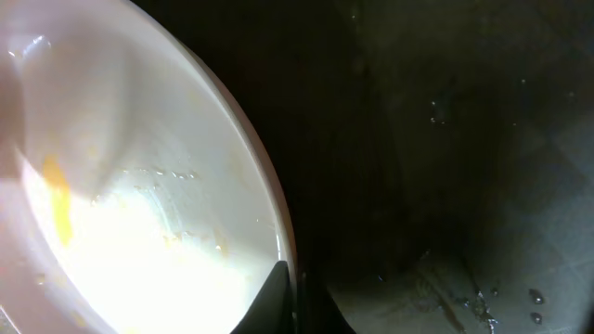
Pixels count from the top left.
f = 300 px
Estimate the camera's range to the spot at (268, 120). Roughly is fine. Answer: 10 cm
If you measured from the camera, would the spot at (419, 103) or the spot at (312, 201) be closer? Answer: The spot at (419, 103)
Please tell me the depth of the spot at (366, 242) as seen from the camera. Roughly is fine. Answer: 9 cm
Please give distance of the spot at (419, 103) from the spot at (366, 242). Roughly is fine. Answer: 4 cm
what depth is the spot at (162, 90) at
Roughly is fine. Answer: 11 cm
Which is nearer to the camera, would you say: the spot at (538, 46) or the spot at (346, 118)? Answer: The spot at (538, 46)
